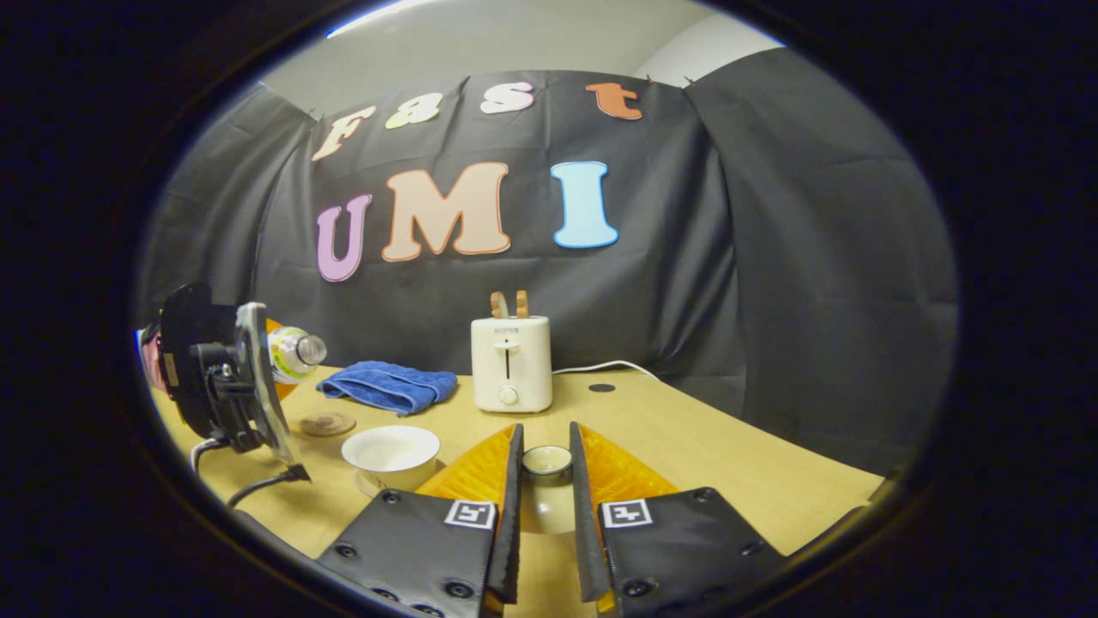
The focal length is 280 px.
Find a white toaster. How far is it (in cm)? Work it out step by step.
Pixel: (511, 363)
Edge pixels: (471, 355), (550, 350)
Apparent size = sqrt((550 - 471)**2 + (355 - 350)**2) = 79 px
True size ~ 13.3 cm
Depth = focal length * true size / apparent size = 280 * 13.3 / 79 = 47.1 cm
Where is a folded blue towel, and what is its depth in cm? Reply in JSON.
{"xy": [386, 386], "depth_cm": 43.0}
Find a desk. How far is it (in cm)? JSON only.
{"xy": [686, 438], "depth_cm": 29.8}
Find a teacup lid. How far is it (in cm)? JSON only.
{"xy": [546, 463], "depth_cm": 11.5}
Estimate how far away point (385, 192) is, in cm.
69.7
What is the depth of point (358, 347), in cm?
70.8
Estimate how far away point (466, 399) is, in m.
0.520
